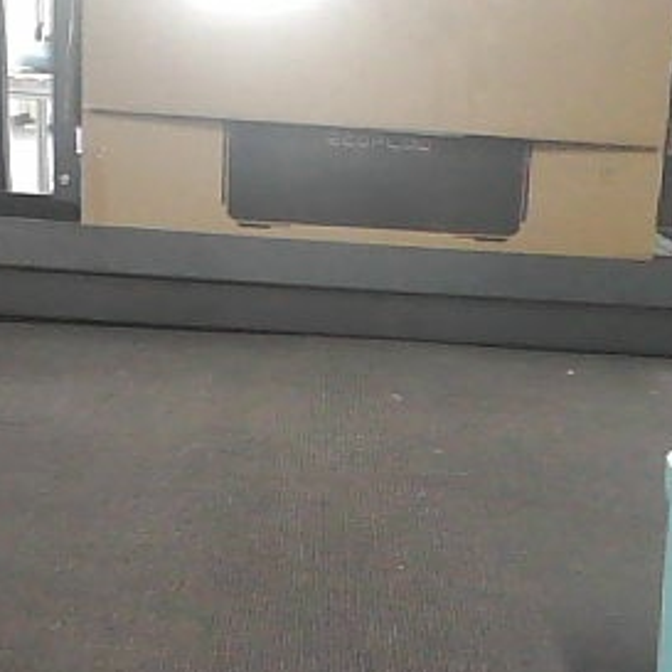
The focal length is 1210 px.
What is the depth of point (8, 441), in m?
0.703
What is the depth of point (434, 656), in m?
0.486
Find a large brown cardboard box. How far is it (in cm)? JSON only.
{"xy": [432, 57], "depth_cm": 93.4}
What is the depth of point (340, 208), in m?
0.959
